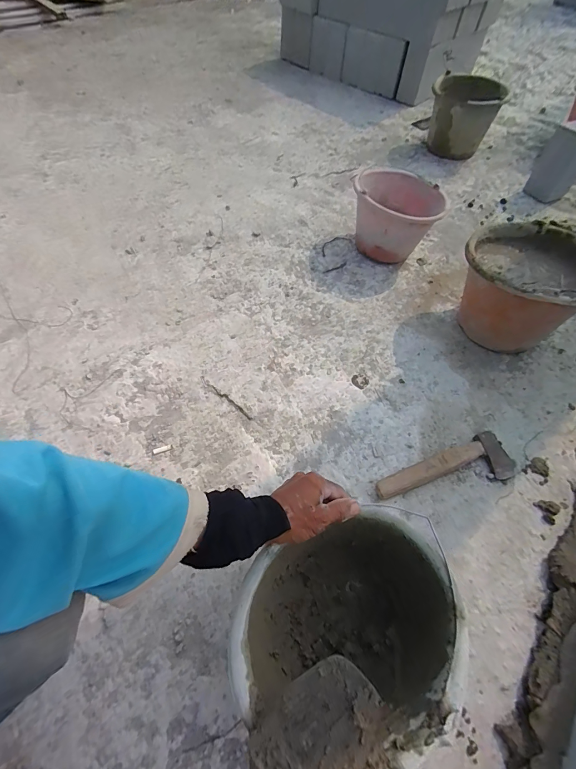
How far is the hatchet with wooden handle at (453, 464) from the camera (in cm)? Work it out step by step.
Endpoints: (375, 485), (516, 464)
Physical size: about 26.1 cm
Size in the image = sqrt((516 - 375)^2 + (485 - 464)^2) = 143 px
Focal length: about 350 px
Depth = focal length * physical size / size in the image = 350 * 26.1 / 143 = 63.9 cm
